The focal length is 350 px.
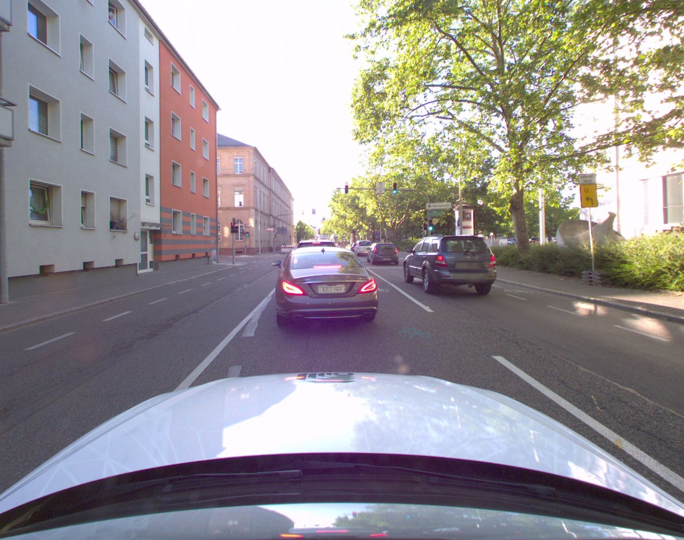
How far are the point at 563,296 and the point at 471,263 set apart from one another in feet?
9.39

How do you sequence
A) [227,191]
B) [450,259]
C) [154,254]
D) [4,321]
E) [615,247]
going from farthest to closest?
[227,191]
[154,254]
[615,247]
[450,259]
[4,321]

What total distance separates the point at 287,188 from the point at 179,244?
5878cm

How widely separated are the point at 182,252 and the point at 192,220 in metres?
3.07

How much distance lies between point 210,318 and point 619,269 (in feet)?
37.2

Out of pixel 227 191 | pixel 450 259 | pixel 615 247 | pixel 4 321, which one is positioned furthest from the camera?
pixel 227 191

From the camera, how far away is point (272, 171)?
56135mm

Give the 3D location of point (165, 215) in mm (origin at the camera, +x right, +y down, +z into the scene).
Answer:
(-9512, -2905, 17981)

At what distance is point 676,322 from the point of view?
23.4ft

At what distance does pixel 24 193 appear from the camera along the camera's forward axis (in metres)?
9.26

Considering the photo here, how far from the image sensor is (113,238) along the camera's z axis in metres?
13.5

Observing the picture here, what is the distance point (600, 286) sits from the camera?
11.3 metres

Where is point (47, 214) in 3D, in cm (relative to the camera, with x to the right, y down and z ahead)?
(-950, -174, 1056)

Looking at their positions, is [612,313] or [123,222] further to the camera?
[123,222]

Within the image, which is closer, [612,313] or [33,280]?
[612,313]

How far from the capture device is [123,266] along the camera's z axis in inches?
574

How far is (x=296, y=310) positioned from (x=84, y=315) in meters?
5.73

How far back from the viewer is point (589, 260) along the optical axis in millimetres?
12239

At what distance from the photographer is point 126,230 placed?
14421mm

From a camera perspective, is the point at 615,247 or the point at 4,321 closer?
the point at 4,321

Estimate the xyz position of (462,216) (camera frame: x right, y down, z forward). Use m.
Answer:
(9.39, -4.29, 28.38)

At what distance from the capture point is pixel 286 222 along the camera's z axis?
247 ft

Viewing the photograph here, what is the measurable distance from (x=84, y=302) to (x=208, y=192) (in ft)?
56.7
